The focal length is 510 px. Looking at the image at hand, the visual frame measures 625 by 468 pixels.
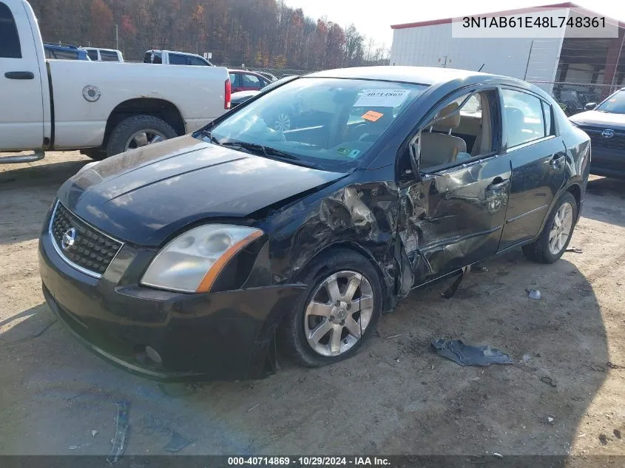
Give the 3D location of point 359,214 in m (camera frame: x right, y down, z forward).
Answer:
(0.26, -0.11, 2.81)

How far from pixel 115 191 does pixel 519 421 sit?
8.01ft

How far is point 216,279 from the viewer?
2.29m

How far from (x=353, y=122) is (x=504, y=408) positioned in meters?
1.92

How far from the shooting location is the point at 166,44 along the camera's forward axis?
54.1 m

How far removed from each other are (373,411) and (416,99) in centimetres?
191

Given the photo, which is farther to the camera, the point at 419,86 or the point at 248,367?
the point at 419,86

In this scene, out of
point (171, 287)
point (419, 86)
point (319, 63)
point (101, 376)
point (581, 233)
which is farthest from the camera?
point (319, 63)

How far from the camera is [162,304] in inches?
87.5

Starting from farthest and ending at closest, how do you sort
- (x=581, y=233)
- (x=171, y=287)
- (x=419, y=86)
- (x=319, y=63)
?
1. (x=319, y=63)
2. (x=581, y=233)
3. (x=419, y=86)
4. (x=171, y=287)

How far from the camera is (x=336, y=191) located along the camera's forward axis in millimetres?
2697

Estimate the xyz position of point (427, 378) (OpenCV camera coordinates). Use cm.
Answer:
(67, 84, 295)

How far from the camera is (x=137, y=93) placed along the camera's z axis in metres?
6.30

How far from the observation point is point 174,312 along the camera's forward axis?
2.23m

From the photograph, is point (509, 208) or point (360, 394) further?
point (509, 208)

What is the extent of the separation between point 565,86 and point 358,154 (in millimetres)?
26221

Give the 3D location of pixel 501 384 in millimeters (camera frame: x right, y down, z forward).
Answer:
(1102, 878, 2953)

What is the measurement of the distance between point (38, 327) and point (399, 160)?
2.43 metres

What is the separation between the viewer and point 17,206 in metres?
5.40

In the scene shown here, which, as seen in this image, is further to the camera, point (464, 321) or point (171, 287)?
point (464, 321)

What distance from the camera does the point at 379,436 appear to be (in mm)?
2461

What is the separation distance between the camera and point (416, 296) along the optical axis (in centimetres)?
402

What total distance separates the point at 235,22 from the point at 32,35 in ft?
212
